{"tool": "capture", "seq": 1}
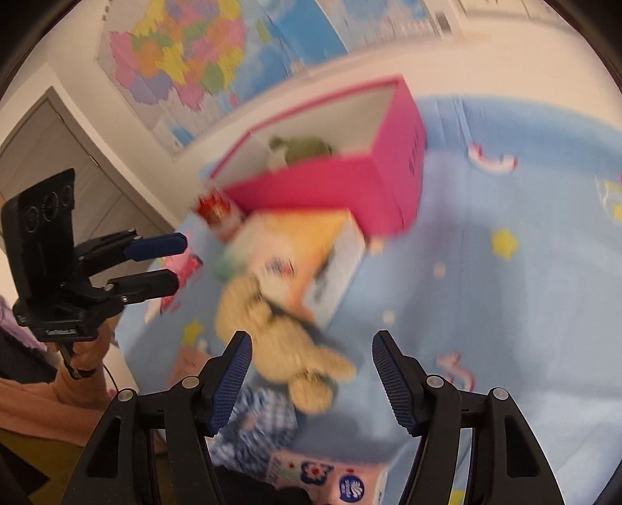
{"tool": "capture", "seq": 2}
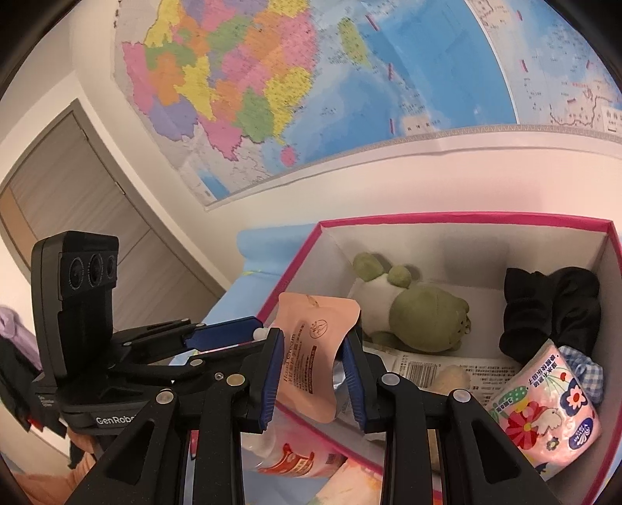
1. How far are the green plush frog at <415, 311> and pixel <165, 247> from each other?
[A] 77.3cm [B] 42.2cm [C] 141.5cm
C
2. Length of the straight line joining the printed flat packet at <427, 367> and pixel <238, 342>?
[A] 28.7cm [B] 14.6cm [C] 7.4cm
B
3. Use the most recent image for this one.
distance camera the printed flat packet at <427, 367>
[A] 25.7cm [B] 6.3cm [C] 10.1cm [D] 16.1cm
D
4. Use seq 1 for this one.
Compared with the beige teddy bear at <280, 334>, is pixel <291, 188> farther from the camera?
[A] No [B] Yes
B
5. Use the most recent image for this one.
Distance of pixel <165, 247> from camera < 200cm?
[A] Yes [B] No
A
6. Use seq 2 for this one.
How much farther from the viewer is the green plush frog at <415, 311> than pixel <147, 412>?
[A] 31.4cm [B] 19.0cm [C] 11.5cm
C
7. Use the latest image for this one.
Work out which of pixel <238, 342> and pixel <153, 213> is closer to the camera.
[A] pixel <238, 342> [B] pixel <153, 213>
A
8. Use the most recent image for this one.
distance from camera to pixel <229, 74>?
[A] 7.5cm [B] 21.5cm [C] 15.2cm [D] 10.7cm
B
